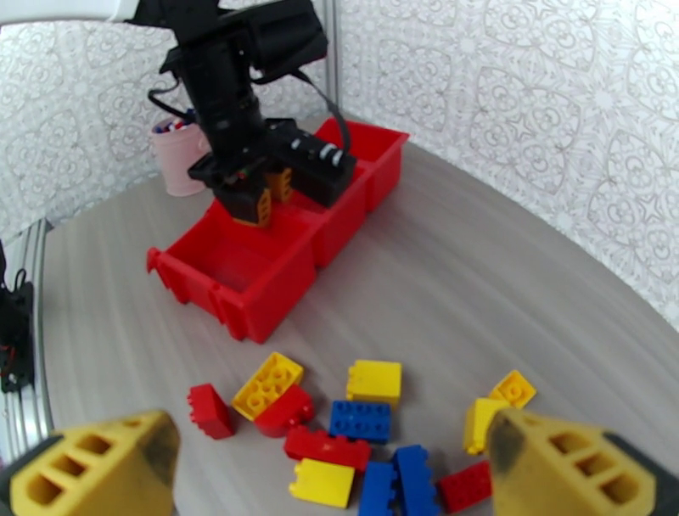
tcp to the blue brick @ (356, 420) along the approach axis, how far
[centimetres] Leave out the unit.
11.8
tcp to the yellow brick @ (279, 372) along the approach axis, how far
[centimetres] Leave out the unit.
16.6
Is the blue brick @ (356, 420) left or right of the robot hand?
right
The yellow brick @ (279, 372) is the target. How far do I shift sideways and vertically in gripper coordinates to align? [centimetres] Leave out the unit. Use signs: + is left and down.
5.2, 14.2
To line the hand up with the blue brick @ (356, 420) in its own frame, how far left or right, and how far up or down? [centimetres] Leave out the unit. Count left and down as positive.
-1.5, 14.9
